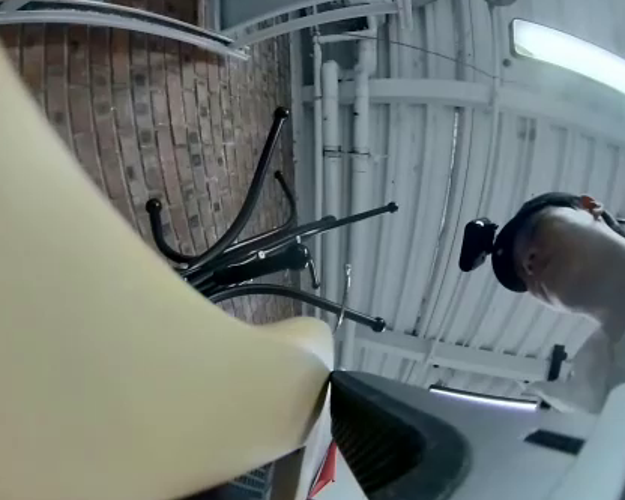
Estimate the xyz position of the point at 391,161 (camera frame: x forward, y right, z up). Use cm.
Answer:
(147.6, 54.5, 61.4)

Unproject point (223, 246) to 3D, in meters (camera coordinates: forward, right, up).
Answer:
(0.257, -0.106, 0.004)

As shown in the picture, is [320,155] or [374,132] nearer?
[320,155]

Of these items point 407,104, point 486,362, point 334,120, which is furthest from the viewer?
point 486,362

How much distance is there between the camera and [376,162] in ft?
4.98

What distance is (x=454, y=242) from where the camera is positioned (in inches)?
58.45

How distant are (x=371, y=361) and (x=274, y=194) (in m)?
1.97

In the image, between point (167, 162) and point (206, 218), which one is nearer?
point (167, 162)

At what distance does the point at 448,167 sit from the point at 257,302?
1.49 meters

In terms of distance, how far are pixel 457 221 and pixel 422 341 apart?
1.09 metres

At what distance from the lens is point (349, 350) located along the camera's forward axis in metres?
1.76

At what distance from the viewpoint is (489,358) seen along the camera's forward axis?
1.58 metres

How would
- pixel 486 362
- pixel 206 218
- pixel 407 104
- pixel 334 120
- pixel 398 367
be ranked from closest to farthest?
pixel 206 218
pixel 334 120
pixel 407 104
pixel 486 362
pixel 398 367

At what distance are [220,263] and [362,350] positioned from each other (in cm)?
228.7

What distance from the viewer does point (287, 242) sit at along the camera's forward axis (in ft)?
1.17

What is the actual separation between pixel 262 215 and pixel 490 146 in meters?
1.31

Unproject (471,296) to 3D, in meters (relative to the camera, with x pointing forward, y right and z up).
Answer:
(1.560, 1.245, -0.354)

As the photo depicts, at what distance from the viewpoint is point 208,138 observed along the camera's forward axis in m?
0.75

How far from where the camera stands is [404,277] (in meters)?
1.75

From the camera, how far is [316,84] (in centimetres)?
108.8

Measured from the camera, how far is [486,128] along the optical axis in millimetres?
1147

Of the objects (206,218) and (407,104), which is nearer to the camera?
(206,218)

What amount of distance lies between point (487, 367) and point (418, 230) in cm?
133.8
